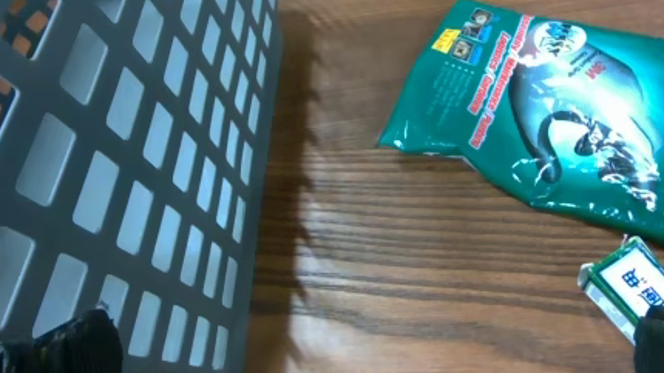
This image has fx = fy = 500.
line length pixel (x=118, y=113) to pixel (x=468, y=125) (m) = 0.200
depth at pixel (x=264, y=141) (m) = 0.350
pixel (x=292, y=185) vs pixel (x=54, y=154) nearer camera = pixel (x=54, y=154)
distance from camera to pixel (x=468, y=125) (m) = 0.304
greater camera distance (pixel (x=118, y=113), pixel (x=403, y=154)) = pixel (x=403, y=154)
